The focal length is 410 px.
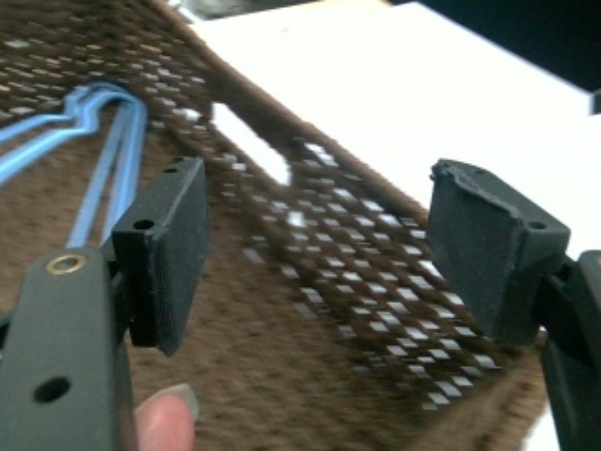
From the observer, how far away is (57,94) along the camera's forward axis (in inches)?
13.31

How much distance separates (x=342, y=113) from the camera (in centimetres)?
43.0

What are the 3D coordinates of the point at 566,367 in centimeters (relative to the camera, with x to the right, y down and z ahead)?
(4.7, 2.5, 7.3)

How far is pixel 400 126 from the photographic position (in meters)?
0.433

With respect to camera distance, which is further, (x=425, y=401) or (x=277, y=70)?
(x=277, y=70)

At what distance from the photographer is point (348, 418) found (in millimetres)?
223

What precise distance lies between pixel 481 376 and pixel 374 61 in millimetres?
443

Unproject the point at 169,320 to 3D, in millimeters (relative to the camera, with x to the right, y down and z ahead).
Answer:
(-27, 19, 83)

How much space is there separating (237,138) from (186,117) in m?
0.052

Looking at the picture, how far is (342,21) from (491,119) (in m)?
0.262

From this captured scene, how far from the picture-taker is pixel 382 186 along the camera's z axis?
186mm

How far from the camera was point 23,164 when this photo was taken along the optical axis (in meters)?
0.299

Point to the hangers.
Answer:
(87,119)

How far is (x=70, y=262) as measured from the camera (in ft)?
0.248

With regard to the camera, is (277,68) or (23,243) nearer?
(23,243)

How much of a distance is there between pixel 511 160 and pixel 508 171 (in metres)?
0.023

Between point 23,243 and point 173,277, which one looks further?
point 23,243

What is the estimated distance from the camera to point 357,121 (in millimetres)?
426
